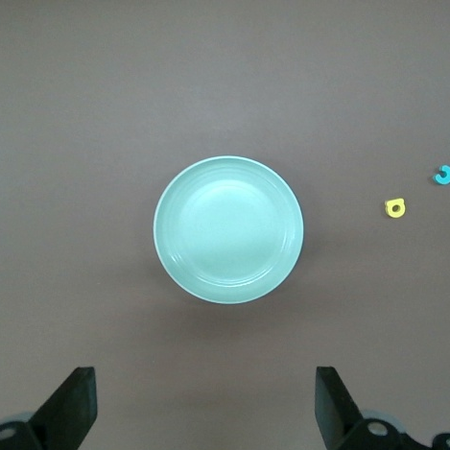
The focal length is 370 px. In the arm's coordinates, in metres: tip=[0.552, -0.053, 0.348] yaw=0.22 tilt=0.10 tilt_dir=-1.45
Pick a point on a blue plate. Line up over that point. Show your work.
Blue plate: pixel (228, 227)
Going straight down, the gripper lands at: (225, 232)
Gap right in the picture ≈ 0.004 m
Gap up in the picture ≈ 0.006 m
Picture right, in the arm's axes = (cos(yaw), sin(yaw)) = (cos(0.22), sin(0.22)) = (0.976, 0.218)
Picture up, in the arm's axes = (-sin(yaw), cos(yaw)) = (-0.218, 0.976)
Move = gap right × picture right + gap up × picture up = 0.004 × (0.976, 0.218) + 0.006 × (-0.218, 0.976) = (0.003, 0.007) m
Target = tip + move = (0.552, -0.053) + (0.003, 0.007) = (0.555, -0.046) m
Length of the move = √(0.003² + 0.007²) = 0.008 m
Already lined up (within 0.02 m)? 0.008 < 0.02, so yes
